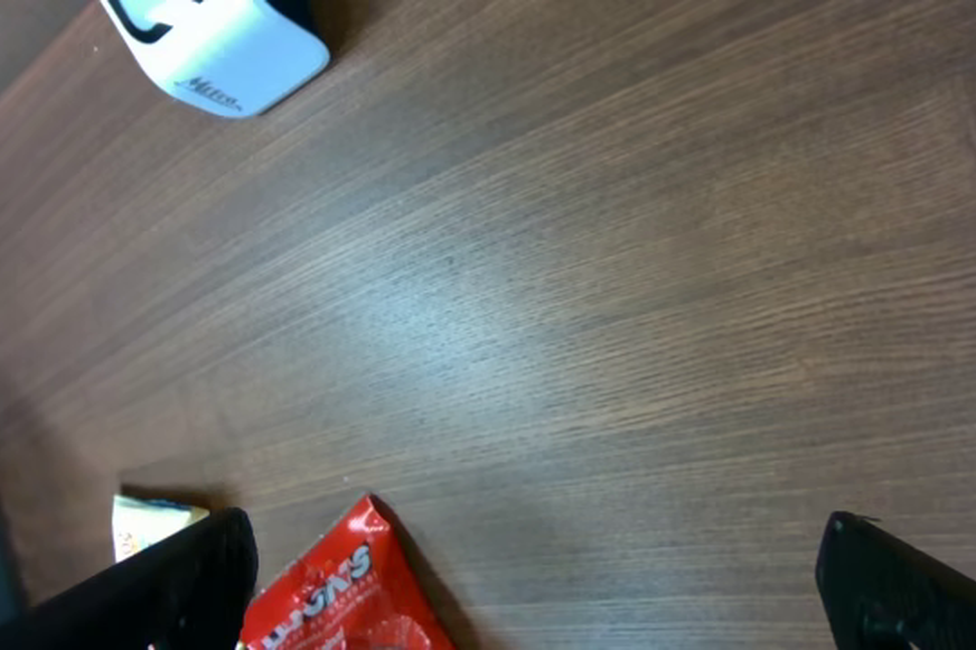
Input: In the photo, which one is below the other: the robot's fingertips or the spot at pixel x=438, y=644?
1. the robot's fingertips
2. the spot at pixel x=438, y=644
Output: 2
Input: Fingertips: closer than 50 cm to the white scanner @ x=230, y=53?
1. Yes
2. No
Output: 1
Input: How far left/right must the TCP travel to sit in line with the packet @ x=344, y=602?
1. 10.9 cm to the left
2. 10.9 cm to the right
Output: 1
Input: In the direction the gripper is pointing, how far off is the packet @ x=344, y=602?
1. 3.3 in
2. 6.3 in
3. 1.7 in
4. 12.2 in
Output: 2
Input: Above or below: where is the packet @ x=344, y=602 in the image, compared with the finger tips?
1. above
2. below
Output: 2
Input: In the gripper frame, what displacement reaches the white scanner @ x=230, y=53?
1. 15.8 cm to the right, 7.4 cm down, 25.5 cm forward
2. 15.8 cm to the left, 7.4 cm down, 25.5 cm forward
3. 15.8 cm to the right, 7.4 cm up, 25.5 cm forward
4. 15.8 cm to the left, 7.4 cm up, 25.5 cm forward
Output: 4
